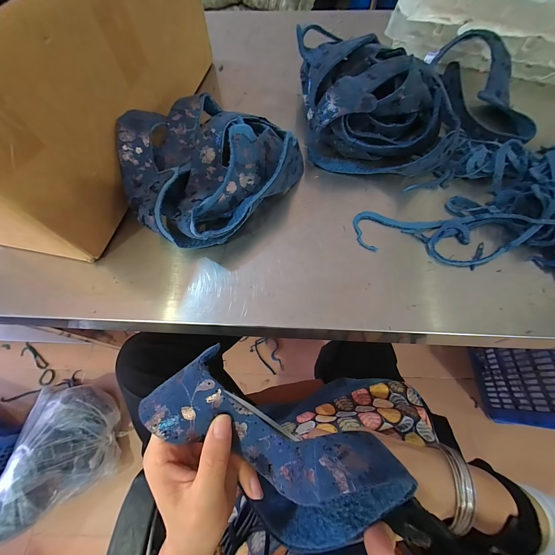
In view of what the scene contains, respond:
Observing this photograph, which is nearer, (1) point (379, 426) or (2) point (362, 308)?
(2) point (362, 308)

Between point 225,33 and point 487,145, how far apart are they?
625 mm

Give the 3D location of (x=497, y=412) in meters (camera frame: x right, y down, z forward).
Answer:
(0.881, 0.540, 0.992)

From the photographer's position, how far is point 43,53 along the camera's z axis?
0.218 m

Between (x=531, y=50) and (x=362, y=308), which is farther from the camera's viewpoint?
(x=531, y=50)

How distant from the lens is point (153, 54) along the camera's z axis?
35.1cm

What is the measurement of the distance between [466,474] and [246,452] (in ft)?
0.617

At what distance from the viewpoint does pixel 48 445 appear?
0.761 meters

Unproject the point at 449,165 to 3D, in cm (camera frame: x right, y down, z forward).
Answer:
(26.4, -17.2, 38.0)

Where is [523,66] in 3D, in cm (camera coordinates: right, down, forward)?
(48.5, -41.5, 48.9)

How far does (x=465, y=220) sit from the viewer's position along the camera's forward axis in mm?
338

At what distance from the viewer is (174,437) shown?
0.174m

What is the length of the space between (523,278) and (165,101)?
55.4 cm

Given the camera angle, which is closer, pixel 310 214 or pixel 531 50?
pixel 310 214

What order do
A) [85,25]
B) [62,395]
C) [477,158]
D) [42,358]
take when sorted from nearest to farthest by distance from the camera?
[85,25] → [477,158] → [62,395] → [42,358]

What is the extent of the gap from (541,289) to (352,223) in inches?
9.29

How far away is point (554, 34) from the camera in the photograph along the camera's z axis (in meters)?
0.443

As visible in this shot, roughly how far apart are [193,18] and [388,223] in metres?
0.491

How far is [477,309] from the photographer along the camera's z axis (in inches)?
12.22

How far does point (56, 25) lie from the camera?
0.740 ft

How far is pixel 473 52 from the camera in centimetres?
49.8

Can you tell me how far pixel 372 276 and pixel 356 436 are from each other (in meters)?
0.203

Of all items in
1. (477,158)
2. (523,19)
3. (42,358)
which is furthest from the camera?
(42,358)
